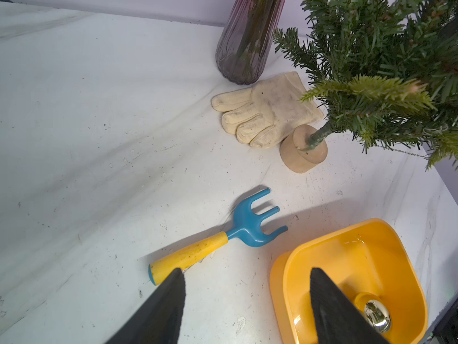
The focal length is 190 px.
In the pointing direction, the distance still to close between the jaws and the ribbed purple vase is 0.338m.
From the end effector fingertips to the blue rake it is 0.196m.
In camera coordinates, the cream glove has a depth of 0.396m.
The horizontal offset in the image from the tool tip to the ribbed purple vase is 0.007m to the left.
